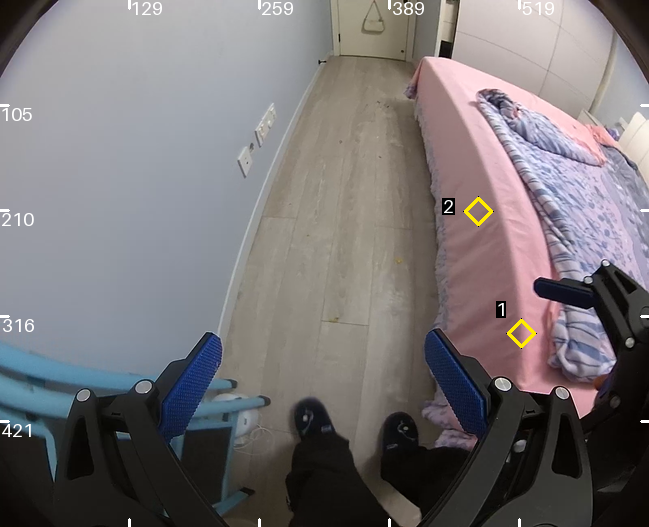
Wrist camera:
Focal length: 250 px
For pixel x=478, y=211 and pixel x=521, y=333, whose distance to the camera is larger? Pixel x=478, y=211
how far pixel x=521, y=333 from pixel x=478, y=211 14.2 inches
